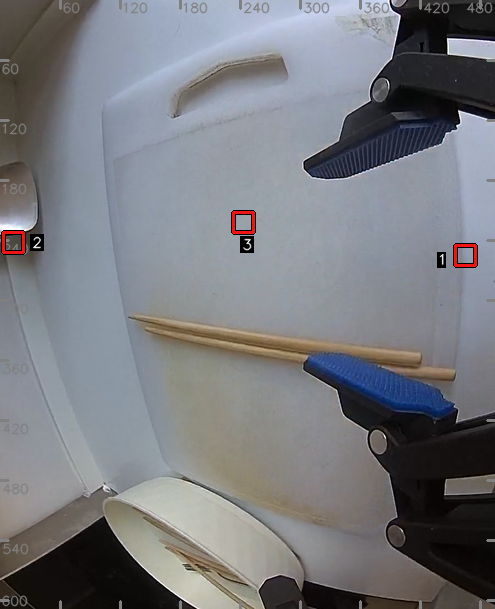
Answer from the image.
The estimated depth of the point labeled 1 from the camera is 0.149 m.
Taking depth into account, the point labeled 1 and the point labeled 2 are 0.533 m apart.
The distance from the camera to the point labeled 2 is 0.412 m.
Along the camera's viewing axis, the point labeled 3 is 0.211 m out.
